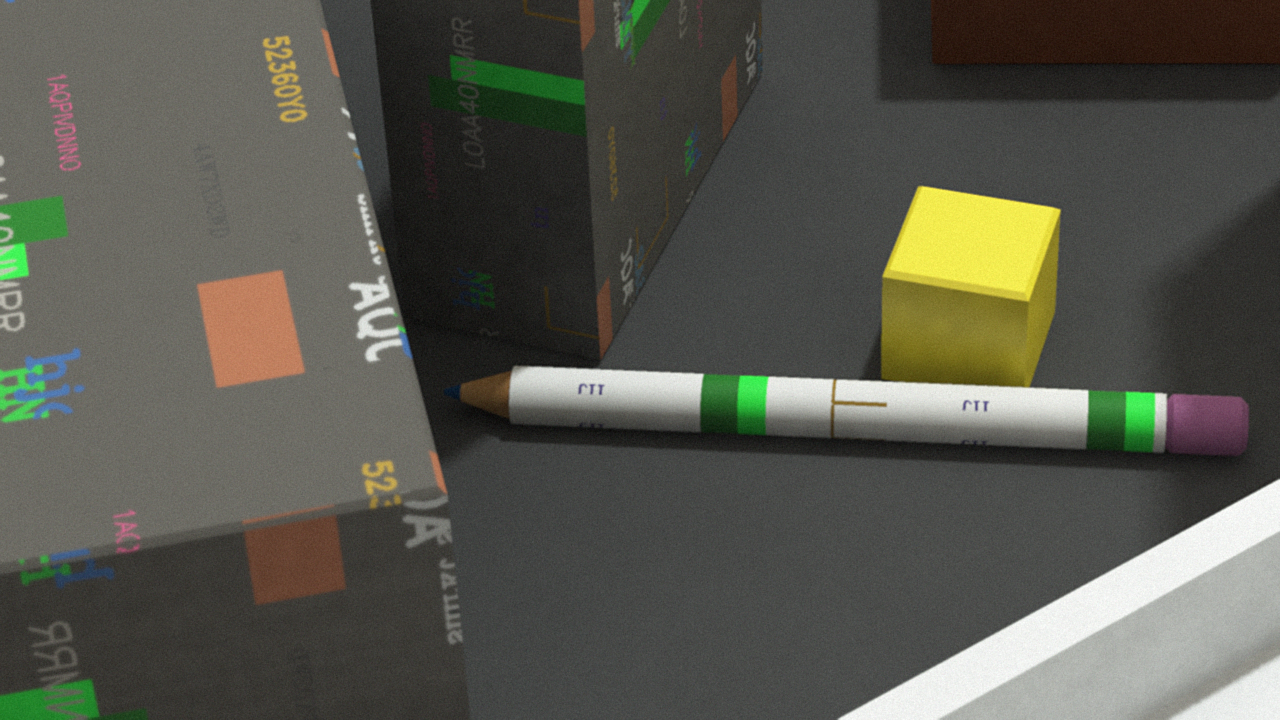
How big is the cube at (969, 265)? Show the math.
Real span ~ 2.7 cm
Endpoints: (963, 384), (974, 195)
Span in the image = sqrt((974 - 963)**2 + (384 - 195)**2) = 189 px
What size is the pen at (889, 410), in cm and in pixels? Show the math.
Real span ~ 11.2 cm
Endpoints: (444, 391), (1247, 426)
Span in the image = sqrt((1247 - 444)**2 + (426 - 391)**2) = 804 px
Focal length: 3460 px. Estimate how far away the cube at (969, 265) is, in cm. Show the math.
Depth = focal length * real span / span in the image = 3460 * 2.7 / 189 = 49.4 cm
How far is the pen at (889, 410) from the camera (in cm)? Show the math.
Depth = focal length * real span / span in the image = 3460 * 11.2 / 804 = 48.2 cm
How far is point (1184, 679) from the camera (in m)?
0.439
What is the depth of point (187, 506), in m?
0.376
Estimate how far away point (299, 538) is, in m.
0.376
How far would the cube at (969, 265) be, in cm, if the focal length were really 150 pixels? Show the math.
Depth = focal length * real span / span in the image = 150 * 2.7 / 189 = 2.1 cm
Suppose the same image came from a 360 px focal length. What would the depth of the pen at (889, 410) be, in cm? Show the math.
Depth = focal length * real span / span in the image = 360 * 11.2 / 804 = 5.0 cm
